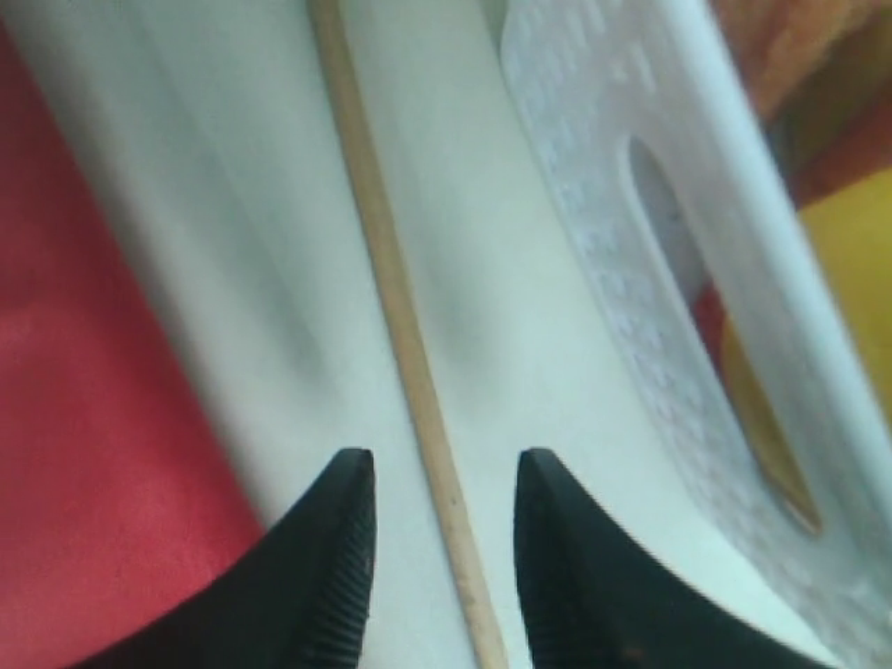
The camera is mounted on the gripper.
> Say the move that gets the fingers lined up with the red cloth at (126, 512). Report lengths in cm. A rough figure will do.
Move 6cm left and 1cm down.
> Depth reading at the red cloth at (126, 512) (cm)? A rough figure will do.
I'd say 13cm.
